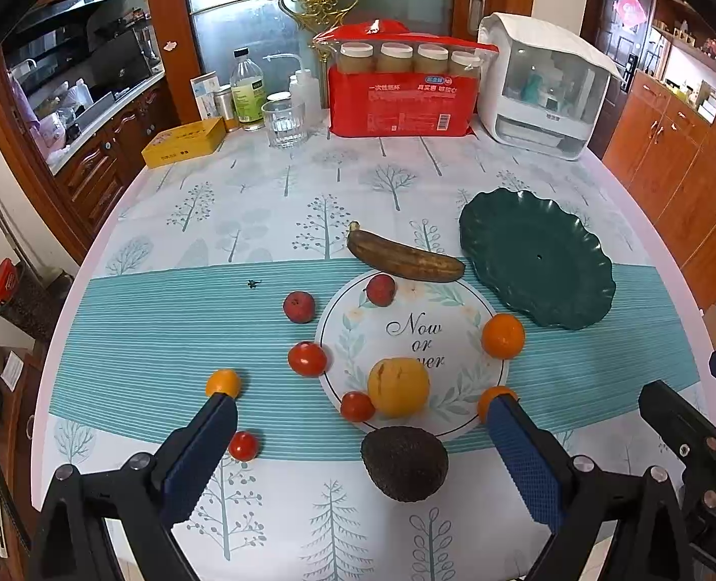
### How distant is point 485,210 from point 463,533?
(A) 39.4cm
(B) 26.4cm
A

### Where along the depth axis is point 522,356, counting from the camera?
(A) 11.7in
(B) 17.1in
A

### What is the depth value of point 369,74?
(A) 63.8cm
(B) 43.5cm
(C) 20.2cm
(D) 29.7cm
B

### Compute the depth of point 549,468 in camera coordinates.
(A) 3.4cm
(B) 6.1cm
B

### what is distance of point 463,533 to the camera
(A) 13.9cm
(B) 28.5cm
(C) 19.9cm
C

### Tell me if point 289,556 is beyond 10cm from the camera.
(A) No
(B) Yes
B

